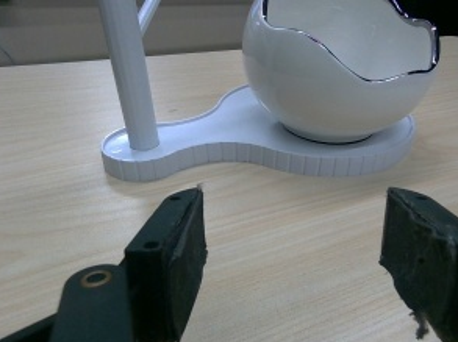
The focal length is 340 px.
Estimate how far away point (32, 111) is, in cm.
30.5
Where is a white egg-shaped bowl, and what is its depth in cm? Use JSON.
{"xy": [350, 85], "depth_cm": 19.3}
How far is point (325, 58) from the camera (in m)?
0.188
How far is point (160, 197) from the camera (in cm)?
20.7
